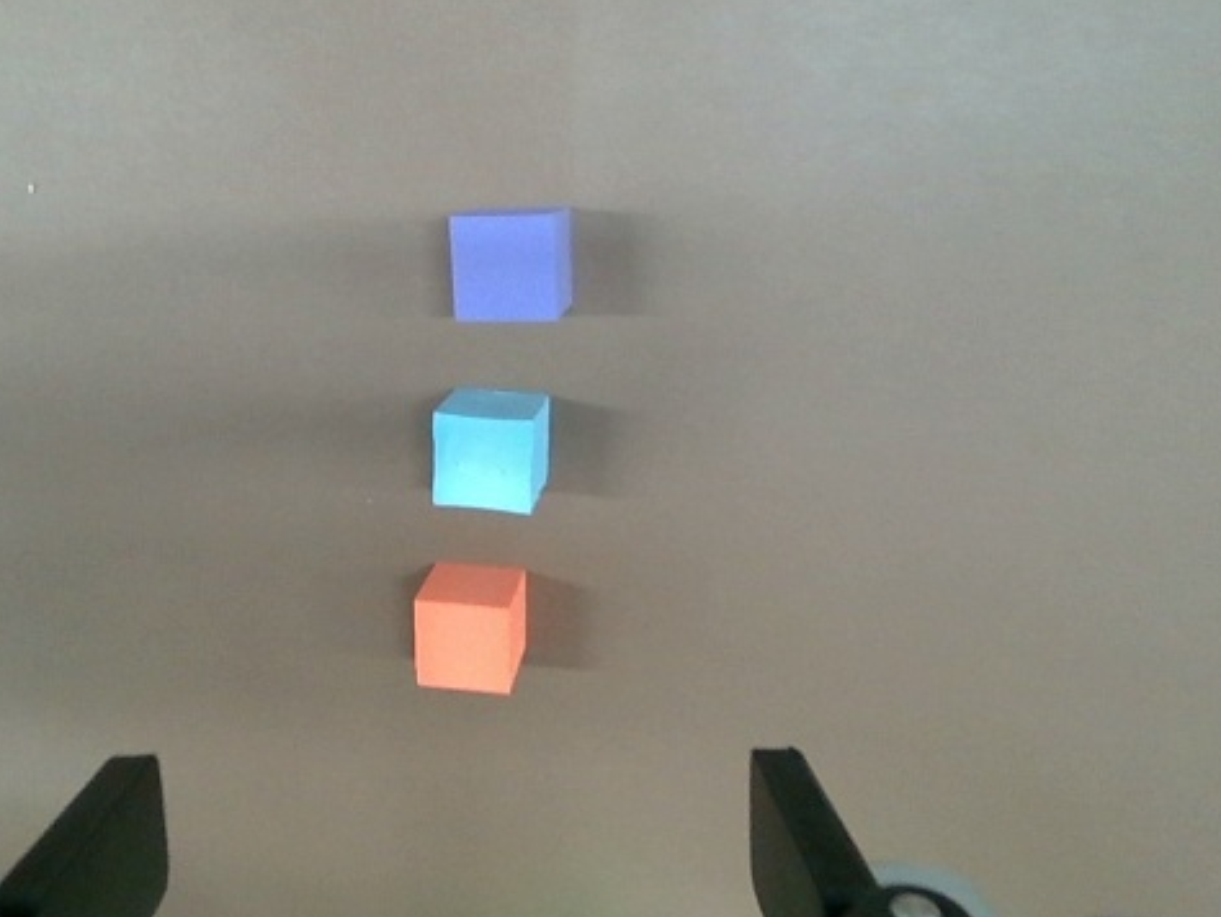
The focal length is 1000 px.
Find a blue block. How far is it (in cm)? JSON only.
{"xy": [508, 256], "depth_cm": 56.7}
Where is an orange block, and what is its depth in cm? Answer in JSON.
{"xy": [470, 606], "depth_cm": 62.7}
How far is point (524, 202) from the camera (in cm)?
61.5
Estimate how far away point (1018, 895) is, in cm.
66.8
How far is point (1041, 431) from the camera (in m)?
0.589
